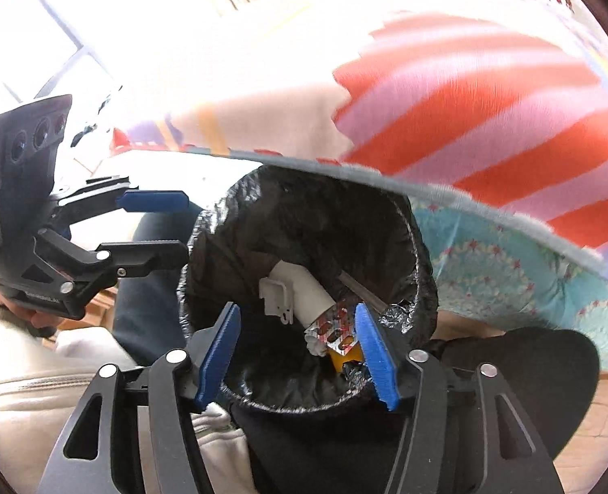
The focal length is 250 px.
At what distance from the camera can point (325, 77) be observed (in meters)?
0.101

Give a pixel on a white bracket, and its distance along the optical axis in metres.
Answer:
[276, 298], 0.325 metres

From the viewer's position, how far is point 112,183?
0.146 meters

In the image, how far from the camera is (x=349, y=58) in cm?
9.6

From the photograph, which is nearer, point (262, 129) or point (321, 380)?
point (262, 129)

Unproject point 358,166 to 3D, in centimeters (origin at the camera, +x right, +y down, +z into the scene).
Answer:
(2.8, -4.2, 12.3)

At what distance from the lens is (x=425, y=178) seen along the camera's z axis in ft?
0.347

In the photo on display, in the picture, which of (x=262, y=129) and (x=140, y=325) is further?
(x=140, y=325)

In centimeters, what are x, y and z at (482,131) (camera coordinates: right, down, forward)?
(7.2, -4.7, 7.4)

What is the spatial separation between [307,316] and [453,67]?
308mm

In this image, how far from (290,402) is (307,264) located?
0.198 metres

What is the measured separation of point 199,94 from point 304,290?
0.261 m

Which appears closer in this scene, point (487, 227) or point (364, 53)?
point (364, 53)

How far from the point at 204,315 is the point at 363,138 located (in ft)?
0.718

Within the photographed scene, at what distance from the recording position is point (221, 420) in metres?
0.160

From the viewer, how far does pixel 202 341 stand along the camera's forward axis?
0.081 metres

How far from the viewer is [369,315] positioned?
106mm

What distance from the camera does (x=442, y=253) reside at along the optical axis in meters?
0.275
